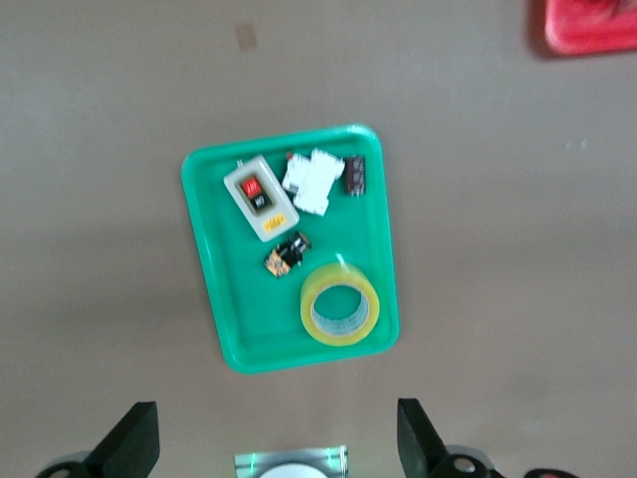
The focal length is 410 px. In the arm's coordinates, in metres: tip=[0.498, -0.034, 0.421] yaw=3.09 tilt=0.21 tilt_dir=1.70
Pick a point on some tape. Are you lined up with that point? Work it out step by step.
Tape: pixel (351, 328)
Going straight down, the gripper lands at: (285, 218)
Error right in the picture: about 0.089 m
Error up in the picture: about -0.165 m
Picture right, in the arm's axes = (cos(yaw), sin(yaw)) = (cos(3.09), sin(3.09)) = (-0.999, 0.052)
Picture up, in the arm's axes = (-sin(yaw), cos(yaw)) = (-0.052, -0.999)
Move = error right * picture right + error up * picture up = 0.089 * (-0.999, 0.052) + (-0.165) * (-0.052, -0.999) = (-0.080, 0.169) m
Target = tip + move = (0.498, -0.034) + (-0.080, 0.169) = (0.418, 0.135) m
Distance to move = sqrt((-0.080)^2 + 0.169^2) = 0.187 m
Lined up (within 0.02 m)? 0.187 >= 0.02, so no
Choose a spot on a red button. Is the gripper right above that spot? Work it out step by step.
Red button: pixel (250, 186)
Going straight down, the gripper lands at: (285, 218)
Error right in the picture: about -0.042 m
Error up in the picture: about 0.043 m
Picture right, in the arm's axes = (cos(yaw), sin(yaw)) = (cos(3.09), sin(3.09)) = (-0.999, 0.052)
Picture up, in the arm's axes = (-sin(yaw), cos(yaw)) = (-0.052, -0.999)
Move = error right * picture right + error up * picture up = -0.042 * (-0.999, 0.052) + 0.043 * (-0.052, -0.999) = (0.040, -0.045) m
Target = tip + move = (0.498, -0.034) + (0.040, -0.045) = (0.538, -0.079) m
Distance to move = sqrt(0.040^2 + (-0.045)^2) = 0.060 m
Lined up (within 0.02 m)? 0.060 >= 0.02, so no
